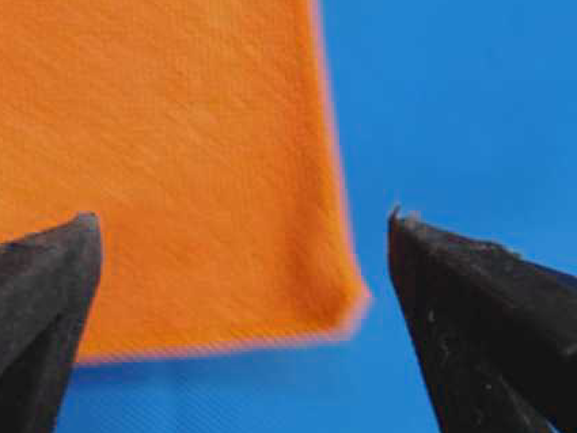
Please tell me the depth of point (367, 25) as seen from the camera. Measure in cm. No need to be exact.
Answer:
around 23 centimeters
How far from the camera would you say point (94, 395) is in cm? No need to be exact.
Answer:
around 20 centimeters
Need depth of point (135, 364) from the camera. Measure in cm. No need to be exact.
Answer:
around 20 centimeters
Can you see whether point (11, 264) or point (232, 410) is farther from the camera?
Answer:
point (232, 410)
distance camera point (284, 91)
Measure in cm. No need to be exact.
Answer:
around 22 centimeters
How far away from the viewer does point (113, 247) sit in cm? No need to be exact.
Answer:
around 20 centimeters
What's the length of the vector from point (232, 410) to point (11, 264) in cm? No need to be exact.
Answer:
around 11 centimeters
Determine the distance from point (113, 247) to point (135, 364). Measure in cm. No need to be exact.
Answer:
around 3 centimeters
